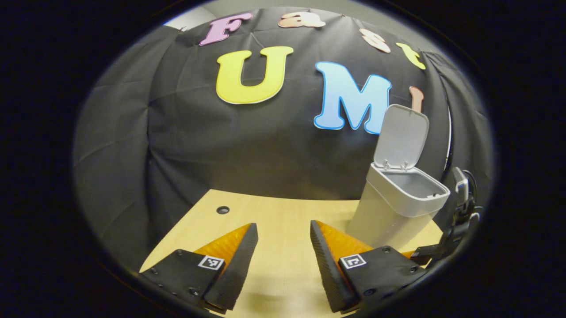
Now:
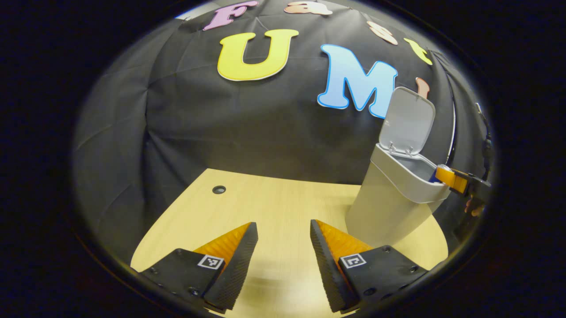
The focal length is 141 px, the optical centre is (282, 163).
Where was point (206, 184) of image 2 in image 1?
[210, 204]
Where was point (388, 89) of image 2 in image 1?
[382, 104]
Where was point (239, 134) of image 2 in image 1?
[240, 157]
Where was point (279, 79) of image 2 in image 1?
[276, 101]
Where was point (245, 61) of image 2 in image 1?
[242, 82]
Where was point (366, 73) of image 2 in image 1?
[360, 90]
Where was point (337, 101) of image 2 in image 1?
[333, 122]
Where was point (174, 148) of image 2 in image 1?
[177, 168]
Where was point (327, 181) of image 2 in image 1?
[327, 199]
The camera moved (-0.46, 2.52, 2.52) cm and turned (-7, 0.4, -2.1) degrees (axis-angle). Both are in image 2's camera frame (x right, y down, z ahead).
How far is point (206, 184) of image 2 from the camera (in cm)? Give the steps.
Match in image 1: (210, 204)
Lens distortion: too large to triangulate
Estimated depth ≈ 53.4 cm
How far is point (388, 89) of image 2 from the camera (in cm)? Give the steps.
Match in image 1: (382, 104)
Lens distortion: too large to triangulate
Estimated depth ≈ 39.1 cm
